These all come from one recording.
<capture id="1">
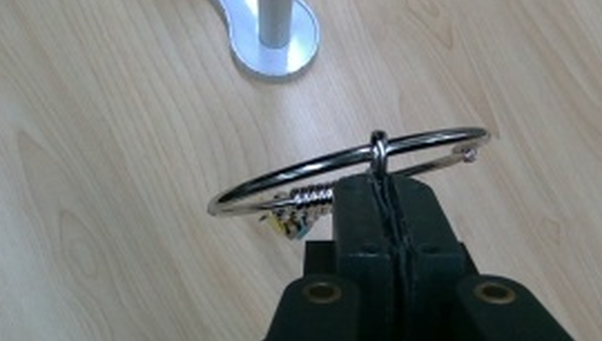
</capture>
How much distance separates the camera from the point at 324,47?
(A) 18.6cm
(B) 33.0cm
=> B
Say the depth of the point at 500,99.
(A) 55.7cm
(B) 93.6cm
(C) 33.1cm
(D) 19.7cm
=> C
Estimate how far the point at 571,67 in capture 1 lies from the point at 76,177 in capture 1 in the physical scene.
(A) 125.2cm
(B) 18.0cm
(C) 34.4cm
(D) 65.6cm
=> C
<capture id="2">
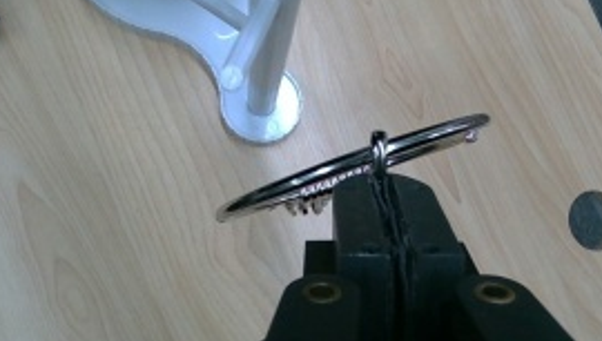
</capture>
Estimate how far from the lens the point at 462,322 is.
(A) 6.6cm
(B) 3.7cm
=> A
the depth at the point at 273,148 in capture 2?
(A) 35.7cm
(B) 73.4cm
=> A
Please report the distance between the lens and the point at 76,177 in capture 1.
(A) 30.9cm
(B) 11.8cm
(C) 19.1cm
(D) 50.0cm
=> A
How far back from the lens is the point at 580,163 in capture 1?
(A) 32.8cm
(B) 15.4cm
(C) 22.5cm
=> A
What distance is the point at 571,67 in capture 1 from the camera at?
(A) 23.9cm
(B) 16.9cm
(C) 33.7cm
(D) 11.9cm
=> C
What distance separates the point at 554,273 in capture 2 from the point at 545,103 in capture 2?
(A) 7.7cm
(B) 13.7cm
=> B
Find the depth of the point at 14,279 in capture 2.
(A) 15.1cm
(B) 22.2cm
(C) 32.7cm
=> C
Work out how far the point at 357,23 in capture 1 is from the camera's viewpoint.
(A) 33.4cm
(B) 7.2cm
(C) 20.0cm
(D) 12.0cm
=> A
